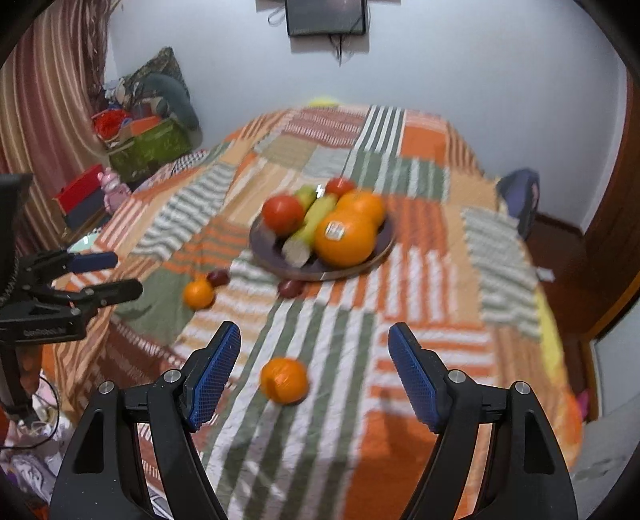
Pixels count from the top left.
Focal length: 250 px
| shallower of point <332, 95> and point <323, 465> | point <323, 465> |
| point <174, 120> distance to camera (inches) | 49 |
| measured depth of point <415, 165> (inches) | 17 |
